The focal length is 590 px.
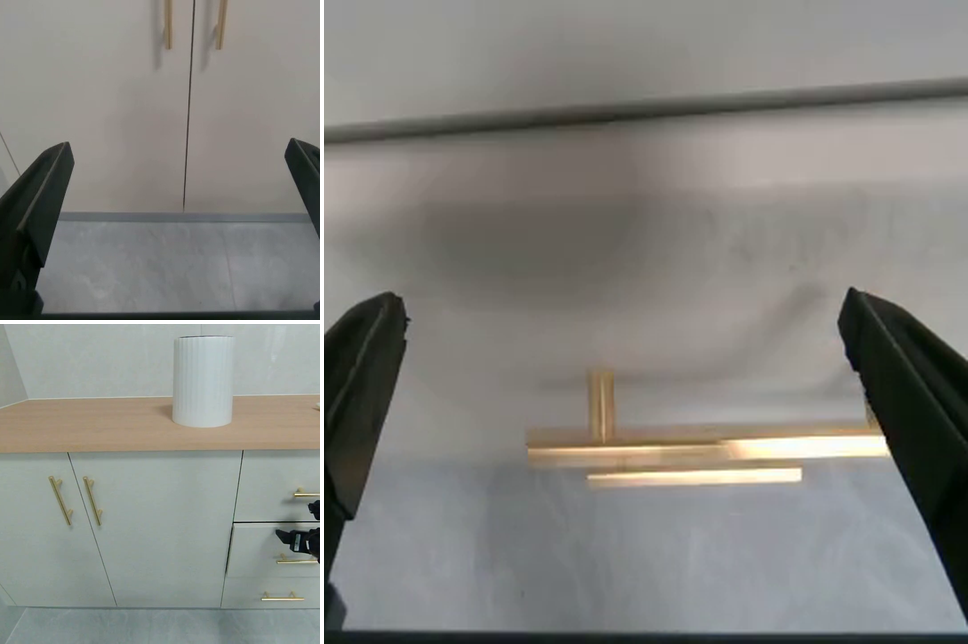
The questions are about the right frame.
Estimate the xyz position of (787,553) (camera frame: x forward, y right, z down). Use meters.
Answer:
(0.619, 0.143, 0.238)

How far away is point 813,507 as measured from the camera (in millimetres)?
632

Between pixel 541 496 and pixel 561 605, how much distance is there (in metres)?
0.114

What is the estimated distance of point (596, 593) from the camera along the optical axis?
612 millimetres

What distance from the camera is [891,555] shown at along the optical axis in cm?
61.9

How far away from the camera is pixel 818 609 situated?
23.83 inches

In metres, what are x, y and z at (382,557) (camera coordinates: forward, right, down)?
(0.632, -0.299, 0.267)

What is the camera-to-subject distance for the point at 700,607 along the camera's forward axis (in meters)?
0.607

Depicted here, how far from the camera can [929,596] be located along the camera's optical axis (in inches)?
23.94

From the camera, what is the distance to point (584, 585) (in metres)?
0.615

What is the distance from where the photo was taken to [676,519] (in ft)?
2.074

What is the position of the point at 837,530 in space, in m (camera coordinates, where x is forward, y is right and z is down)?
(0.625, 0.195, 0.214)

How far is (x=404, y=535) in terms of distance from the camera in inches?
25.18
